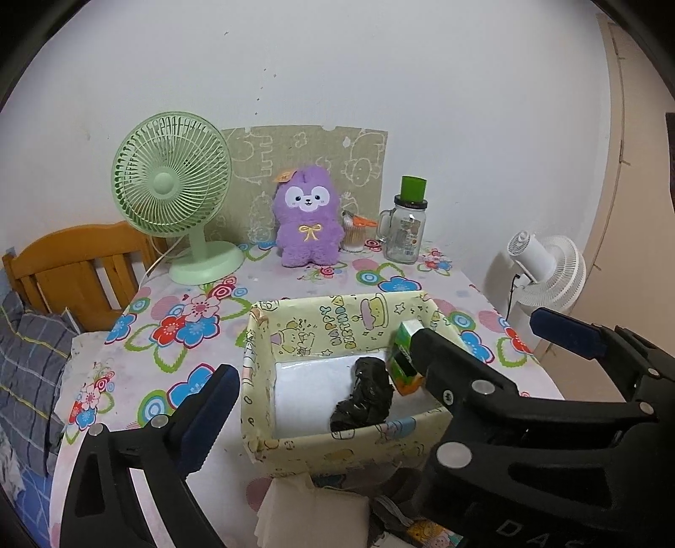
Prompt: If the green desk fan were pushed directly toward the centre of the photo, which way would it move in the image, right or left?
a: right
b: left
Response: a: right

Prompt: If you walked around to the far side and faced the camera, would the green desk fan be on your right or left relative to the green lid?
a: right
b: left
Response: a: right

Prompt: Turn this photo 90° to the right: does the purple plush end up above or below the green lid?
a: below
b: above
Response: b: above

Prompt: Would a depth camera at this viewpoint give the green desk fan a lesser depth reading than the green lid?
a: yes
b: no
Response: a: yes

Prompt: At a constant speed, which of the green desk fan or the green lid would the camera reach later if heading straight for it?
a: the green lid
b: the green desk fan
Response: a: the green lid

